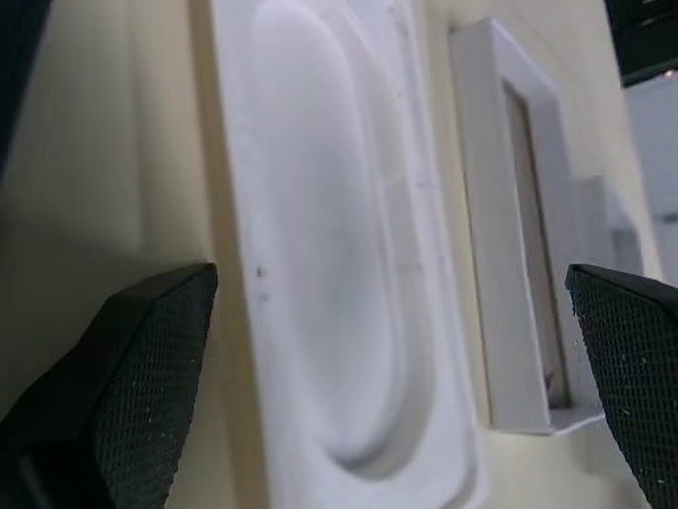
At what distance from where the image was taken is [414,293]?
0.16m

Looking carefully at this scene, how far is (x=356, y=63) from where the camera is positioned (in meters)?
0.16

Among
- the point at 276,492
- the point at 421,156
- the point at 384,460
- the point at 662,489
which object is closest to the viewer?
the point at 662,489

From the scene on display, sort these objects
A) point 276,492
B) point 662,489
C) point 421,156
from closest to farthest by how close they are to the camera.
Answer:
point 662,489
point 276,492
point 421,156

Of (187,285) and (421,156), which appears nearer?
(187,285)

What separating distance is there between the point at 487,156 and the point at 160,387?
0.19 metres

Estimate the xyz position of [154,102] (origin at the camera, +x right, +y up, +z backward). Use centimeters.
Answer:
(-3.8, 3.1, -10.5)

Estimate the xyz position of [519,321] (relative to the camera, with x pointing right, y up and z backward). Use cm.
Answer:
(7.3, -2.7, -20.9)

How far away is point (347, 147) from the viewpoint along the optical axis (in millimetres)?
154

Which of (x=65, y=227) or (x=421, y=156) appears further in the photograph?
(x=421, y=156)

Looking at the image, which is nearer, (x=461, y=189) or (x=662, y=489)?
(x=662, y=489)

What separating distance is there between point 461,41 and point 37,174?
20.8cm

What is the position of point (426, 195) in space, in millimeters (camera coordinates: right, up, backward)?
(30, 20, -176)

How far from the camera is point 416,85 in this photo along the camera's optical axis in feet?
0.60

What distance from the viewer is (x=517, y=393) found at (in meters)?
0.21

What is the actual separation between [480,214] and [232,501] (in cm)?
16.3

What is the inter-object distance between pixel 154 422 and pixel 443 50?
0.22 m

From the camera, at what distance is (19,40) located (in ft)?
0.26

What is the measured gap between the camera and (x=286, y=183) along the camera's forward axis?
126 mm

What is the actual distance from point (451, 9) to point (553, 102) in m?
0.10

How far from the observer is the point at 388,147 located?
6.59 inches

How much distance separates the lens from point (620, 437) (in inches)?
3.38

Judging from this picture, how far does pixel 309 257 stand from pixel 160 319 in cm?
5.9
